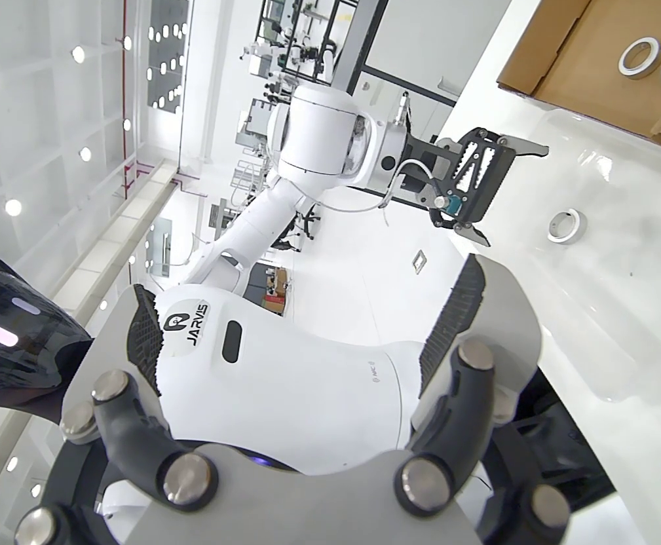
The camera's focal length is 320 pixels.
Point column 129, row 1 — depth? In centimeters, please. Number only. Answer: 421.3
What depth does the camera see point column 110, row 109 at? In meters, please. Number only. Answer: 4.580
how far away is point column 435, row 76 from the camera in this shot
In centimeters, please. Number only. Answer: 94.8
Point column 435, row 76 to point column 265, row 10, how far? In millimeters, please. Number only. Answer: 4647
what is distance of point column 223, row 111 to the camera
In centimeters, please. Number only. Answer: 501.5
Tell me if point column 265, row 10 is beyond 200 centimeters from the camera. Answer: Yes.
